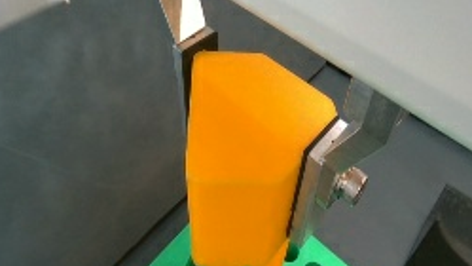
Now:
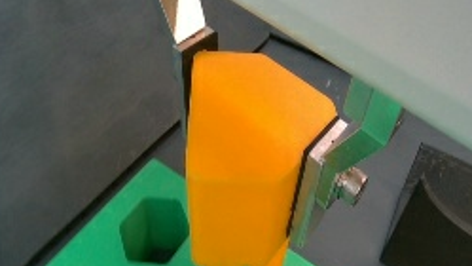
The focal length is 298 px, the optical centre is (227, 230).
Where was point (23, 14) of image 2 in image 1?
[151, 55]
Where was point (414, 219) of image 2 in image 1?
[430, 246]
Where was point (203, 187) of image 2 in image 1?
moved
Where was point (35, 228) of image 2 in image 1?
[149, 211]
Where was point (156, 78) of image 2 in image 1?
hidden
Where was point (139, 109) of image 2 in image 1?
hidden
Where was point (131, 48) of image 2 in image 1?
hidden
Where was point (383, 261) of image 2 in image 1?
out of view
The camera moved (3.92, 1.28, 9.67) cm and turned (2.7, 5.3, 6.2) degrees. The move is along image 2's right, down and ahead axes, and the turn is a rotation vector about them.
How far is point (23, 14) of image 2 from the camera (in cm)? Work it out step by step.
Same point in image 1: (151, 55)
Lens distortion: small, but non-square pixels can throw off triangulation
Depth by eye ≈ 26.0 cm
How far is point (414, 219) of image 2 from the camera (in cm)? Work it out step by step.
Same point in image 1: (430, 246)
Lens distortion: small
With the camera's turn undone = (430, 246) rotated by (-2.7, -5.3, -6.2) degrees = (394, 239)
Parallax in x = 394 − 414 = -20 px
Pixels from centre = 394 − 227 = 167 px
Depth = (focal length × move right − pixels from centre × move ahead) ÷ parallax = (298 × 3.92 − 167 × 9.67) ÷ (-20) = (1168.16 − 1614.89) ÷ (-20) = -446.73 ÷ (-20) = 22.3 cm
